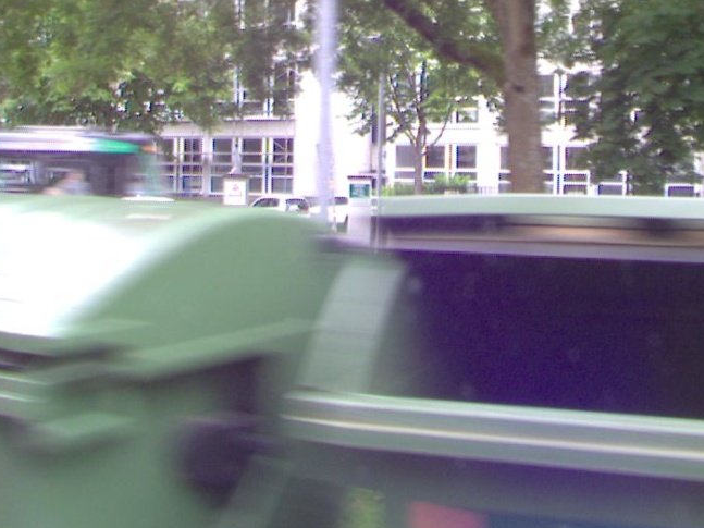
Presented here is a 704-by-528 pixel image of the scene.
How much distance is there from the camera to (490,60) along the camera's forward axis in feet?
43.5

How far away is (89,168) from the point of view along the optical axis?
114 feet

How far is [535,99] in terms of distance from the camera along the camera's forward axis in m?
12.4

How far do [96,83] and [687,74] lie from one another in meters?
9.29

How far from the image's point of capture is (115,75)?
55.5 feet

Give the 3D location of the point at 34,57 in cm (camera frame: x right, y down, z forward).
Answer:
(-420, -266, 1417)

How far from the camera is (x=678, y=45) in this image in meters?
15.3

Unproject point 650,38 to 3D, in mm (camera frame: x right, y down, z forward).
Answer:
(4198, -3036, 14700)

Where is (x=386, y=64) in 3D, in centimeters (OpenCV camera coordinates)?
(71, -377, 2079)

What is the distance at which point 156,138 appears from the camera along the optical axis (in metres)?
50.3

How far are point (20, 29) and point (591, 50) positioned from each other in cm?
980

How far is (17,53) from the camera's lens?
1273cm

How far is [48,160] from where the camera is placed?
114 ft

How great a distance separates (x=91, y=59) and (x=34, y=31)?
0.93 metres

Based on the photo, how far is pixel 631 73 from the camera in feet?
55.2

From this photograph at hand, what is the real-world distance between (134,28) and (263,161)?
130 feet

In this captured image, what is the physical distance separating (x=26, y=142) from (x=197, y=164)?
2888 centimetres
